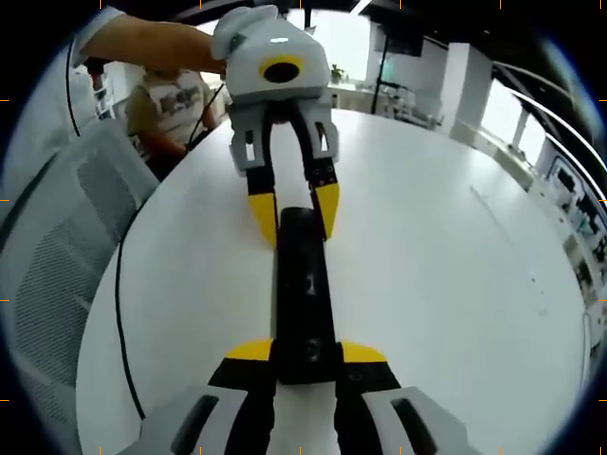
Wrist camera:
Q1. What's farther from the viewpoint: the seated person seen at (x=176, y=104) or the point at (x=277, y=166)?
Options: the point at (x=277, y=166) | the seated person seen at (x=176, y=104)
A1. the seated person seen at (x=176, y=104)

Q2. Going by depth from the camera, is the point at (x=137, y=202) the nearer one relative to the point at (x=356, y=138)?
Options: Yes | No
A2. Yes

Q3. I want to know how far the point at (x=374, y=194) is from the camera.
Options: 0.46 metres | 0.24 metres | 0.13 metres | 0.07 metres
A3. 0.24 metres

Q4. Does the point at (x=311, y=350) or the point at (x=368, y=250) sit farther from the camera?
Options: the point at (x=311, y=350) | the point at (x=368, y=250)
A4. the point at (x=368, y=250)

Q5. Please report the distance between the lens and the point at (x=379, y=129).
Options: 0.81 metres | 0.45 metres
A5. 0.45 metres

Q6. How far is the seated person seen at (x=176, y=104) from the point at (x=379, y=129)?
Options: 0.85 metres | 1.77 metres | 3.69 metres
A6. 0.85 metres

